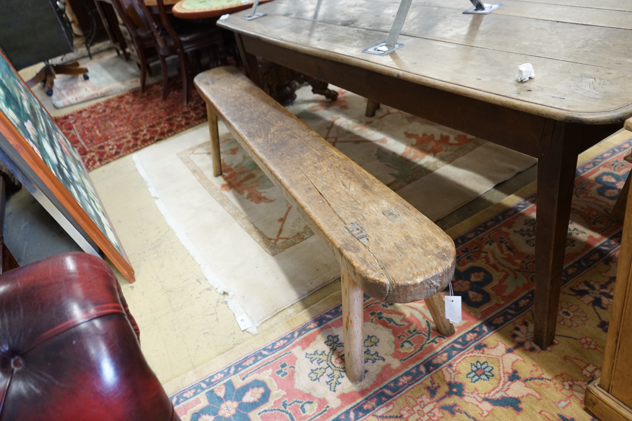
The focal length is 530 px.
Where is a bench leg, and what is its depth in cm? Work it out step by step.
Location: (353, 328)
Endpoints: (343, 267), (356, 382)
Size in the image = √((356 − 343)² + (382 − 267)²) = 116 px
Real size ≈ 33.4 cm
Depth = focal length × real size / size in the image = 530 × 33.4 / 116 = 152.6 cm
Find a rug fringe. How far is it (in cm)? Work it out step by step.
Location: (196, 253)
Endpoints: (131, 156), (253, 334)
Size in the image = √((253 − 131)² + (334 − 156)²) = 216 px
Real size ≈ 88.1 cm
Depth = focal length × real size / size in the image = 530 × 88.1 / 216 = 216.2 cm
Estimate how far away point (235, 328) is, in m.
1.880
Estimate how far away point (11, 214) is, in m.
2.152
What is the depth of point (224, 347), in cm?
181.8
